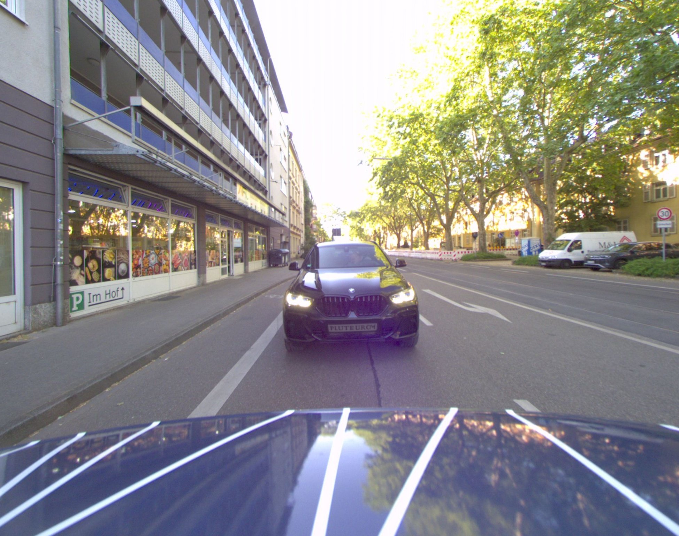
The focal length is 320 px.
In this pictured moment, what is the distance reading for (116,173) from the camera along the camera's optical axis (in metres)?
7.10

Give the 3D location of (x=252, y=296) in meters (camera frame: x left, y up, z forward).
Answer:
(2.90, -0.92, 10.82)

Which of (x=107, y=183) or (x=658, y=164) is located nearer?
(x=107, y=183)

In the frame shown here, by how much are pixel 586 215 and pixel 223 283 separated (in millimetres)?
34401

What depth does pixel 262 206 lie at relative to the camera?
1676 centimetres

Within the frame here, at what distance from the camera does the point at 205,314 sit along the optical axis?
7.91 metres

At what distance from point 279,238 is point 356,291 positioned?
2564 cm

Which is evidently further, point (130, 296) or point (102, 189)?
point (130, 296)

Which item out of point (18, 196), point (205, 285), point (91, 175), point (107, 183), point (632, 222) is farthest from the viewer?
point (632, 222)

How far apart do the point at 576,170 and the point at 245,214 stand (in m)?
31.7

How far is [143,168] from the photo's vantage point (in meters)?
6.28

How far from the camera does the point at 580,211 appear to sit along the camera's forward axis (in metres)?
30.9

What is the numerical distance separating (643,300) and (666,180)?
2655 centimetres

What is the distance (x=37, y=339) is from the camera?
5.51 metres

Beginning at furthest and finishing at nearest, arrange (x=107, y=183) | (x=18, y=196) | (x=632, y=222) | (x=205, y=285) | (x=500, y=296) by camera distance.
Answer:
(x=632, y=222) → (x=205, y=285) → (x=500, y=296) → (x=107, y=183) → (x=18, y=196)

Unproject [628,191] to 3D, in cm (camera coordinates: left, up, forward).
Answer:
(-2732, 729, 2885)

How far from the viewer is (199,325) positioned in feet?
22.4

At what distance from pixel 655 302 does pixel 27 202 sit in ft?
46.4

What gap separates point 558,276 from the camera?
52.0 ft

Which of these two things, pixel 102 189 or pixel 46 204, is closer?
pixel 46 204

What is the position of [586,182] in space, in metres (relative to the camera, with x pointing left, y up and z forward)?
(-24.44, 8.48, 30.32)

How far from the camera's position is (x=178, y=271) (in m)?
10.6

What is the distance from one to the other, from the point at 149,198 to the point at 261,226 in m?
12.9
